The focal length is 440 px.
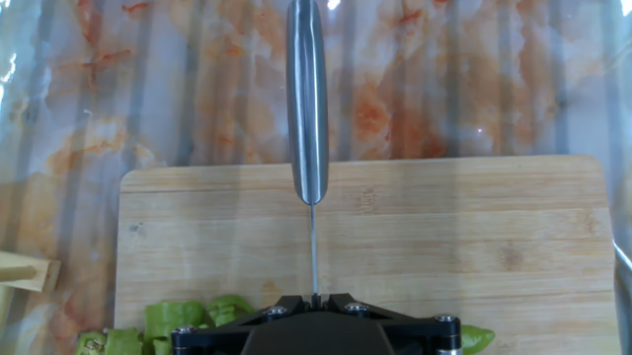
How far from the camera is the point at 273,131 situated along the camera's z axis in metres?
0.34

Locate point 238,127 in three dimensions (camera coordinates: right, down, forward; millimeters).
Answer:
(-62, -43, 340)

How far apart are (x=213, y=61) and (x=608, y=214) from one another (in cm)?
30.8

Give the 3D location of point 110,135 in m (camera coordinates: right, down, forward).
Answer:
(-0.159, -0.037, 0.340)

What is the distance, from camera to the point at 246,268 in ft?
1.00

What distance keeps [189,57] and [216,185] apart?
4.33 inches

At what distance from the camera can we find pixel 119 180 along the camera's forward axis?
334 mm

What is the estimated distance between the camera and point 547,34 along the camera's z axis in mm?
348

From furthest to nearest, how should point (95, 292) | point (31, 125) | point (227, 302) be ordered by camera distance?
point (31, 125) > point (95, 292) > point (227, 302)

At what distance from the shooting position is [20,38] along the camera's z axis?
355 millimetres

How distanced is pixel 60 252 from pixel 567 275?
35.6 cm

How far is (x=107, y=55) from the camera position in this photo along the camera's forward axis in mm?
351

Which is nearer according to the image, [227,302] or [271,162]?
[227,302]

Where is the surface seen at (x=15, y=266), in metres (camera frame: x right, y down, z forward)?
(-0.211, 0.057, 0.309)

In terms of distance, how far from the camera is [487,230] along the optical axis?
1.008 feet

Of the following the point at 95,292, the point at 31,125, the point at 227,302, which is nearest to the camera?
the point at 227,302

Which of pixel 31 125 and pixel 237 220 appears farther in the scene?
pixel 31 125

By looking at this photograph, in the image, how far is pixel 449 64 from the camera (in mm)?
345

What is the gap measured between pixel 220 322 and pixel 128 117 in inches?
6.77

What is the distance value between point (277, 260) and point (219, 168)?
7.8 centimetres

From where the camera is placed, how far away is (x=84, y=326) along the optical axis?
316 mm

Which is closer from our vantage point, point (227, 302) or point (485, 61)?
point (227, 302)

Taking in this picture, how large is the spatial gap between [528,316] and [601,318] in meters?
0.05
